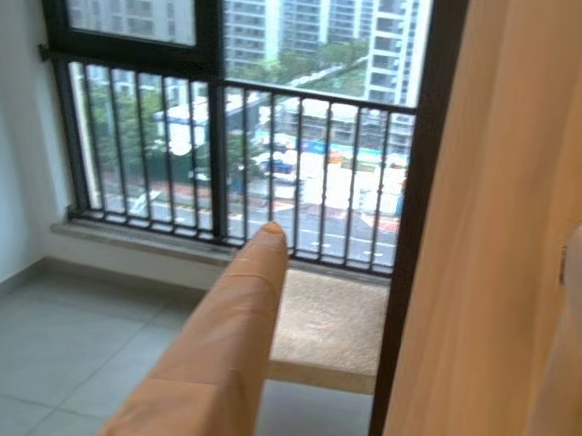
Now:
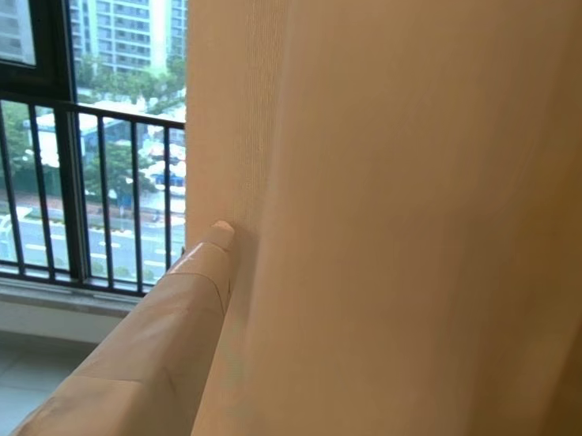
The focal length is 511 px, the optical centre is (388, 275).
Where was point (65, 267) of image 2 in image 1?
[208, 227]
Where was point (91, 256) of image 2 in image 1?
[229, 218]
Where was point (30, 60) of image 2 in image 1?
[189, 41]
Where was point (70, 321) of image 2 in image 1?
[211, 274]
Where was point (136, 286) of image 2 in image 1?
hidden
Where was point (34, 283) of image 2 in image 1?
[183, 240]
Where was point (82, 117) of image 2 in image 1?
[230, 96]
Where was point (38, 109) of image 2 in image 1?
[194, 85]
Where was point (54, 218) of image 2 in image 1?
[202, 185]
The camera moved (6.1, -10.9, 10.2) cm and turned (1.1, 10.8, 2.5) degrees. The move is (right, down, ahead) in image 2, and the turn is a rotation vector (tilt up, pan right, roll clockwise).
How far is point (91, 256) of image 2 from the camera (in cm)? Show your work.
In image 1: (229, 218)
Lens distortion: small
Without the rotation = (229, 218) rotated by (-1.1, -10.8, -2.5) degrees = (113, 233)
Parallax in y = 233 - 256 = -23 px
Pixels from centre = 233 - 275 = -42 px
Depth = (focal length * move down - pixels from centre * move ahead) / parallax = (511 * (-10.9) - (-42) * 10.2) / (-23) = (-5569.9 - (-428.4)) / (-23) = -5141.5 / (-23) = 223.5 cm
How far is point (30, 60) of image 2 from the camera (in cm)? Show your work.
In image 1: (189, 41)
Lens distortion: too large to triangulate
Depth by eye: about 187.9 cm
